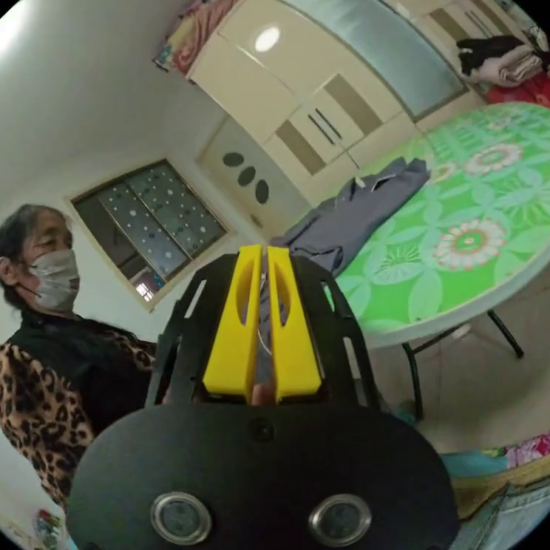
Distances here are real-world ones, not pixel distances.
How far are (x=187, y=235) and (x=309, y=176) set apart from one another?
1.760 metres

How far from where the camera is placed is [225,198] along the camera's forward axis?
2897 mm

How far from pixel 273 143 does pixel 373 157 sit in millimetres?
768

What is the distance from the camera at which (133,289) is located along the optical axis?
1876 mm

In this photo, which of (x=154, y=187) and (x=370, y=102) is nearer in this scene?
(x=370, y=102)

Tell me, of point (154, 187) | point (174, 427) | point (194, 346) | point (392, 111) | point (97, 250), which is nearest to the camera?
point (174, 427)

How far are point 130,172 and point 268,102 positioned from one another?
81.87 inches

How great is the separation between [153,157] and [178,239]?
136.2 cm

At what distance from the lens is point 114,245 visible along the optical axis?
1.895 m

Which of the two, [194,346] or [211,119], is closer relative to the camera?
[194,346]

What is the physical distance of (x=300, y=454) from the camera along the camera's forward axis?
4.0cm

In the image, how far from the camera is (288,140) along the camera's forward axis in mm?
1394

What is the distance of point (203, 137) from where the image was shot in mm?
2365

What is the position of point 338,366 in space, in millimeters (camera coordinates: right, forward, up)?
(22, 66, -32)

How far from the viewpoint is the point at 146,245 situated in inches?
84.85

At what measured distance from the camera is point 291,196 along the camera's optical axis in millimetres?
2442

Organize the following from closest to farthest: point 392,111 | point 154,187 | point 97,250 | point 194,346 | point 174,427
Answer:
point 174,427
point 194,346
point 392,111
point 97,250
point 154,187

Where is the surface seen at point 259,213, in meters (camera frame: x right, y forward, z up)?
(-0.222, 2.828, 0.867)

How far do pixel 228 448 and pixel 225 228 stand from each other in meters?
3.035

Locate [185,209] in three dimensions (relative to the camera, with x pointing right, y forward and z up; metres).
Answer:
(-1.231, 2.604, 0.901)

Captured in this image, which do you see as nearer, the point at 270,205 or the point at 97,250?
the point at 97,250

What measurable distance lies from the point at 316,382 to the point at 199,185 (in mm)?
3245

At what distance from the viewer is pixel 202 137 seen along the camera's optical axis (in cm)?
238.2
